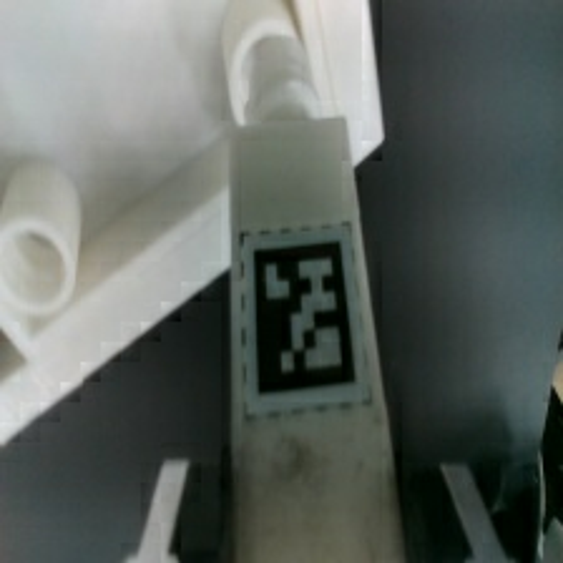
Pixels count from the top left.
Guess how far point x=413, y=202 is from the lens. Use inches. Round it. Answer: approx. 10 in
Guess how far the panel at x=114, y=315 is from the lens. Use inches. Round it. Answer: approx. 8 in
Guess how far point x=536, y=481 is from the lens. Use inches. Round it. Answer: approx. 18 in
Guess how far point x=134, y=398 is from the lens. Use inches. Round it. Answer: approx. 10 in
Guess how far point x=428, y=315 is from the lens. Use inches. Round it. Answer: approx. 12 in
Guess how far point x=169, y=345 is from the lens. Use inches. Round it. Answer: approx. 10 in
